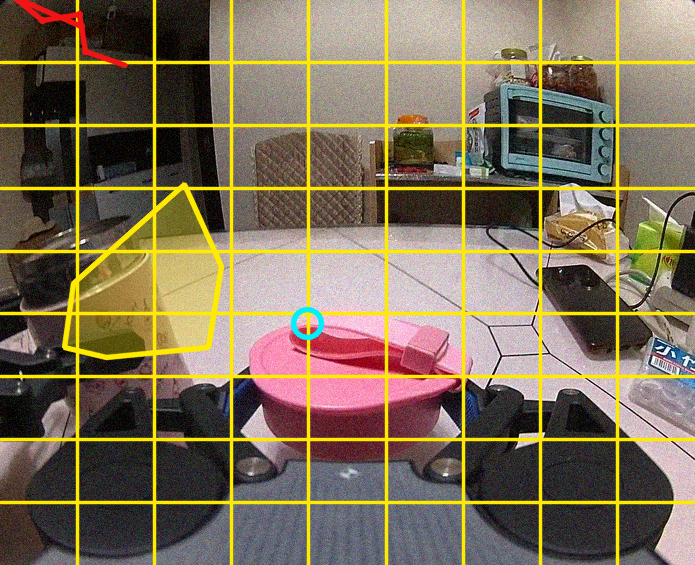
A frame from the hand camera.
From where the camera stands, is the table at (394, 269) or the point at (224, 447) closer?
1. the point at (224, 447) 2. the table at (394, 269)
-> 1.
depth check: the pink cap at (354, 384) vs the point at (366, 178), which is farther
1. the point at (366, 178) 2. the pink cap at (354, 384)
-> 1.
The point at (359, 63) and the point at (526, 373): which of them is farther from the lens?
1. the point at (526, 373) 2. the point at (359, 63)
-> 2.
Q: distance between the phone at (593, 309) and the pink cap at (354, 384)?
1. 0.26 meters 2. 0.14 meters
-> 1.
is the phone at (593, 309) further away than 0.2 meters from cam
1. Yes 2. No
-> 1.
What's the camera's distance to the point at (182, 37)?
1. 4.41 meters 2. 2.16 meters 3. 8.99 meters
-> 2.
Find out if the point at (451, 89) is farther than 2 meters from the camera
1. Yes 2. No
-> 2.
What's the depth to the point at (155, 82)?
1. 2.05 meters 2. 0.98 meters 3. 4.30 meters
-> 1.
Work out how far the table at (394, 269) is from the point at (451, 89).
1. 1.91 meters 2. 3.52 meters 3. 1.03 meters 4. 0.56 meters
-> 3.
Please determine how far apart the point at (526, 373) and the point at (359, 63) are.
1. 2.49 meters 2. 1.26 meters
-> 2.
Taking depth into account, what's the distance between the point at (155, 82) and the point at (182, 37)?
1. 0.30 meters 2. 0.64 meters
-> 2.
